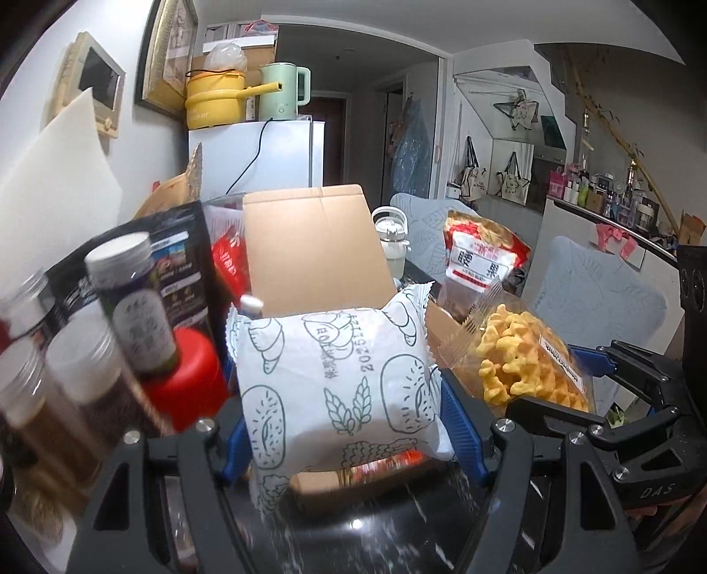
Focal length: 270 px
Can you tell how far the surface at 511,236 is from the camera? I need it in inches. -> The surface at 511,236 sits about 15.9 inches away.
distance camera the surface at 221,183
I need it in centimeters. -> Depth: 83.2 centimeters.
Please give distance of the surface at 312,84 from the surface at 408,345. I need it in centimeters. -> approx 373.9 centimeters
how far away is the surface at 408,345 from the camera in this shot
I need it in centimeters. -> The camera is 9.0 centimeters from the surface at 408,345.
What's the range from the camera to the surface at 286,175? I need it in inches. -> The camera is 35.9 inches from the surface at 286,175.
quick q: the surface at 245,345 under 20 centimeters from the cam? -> yep
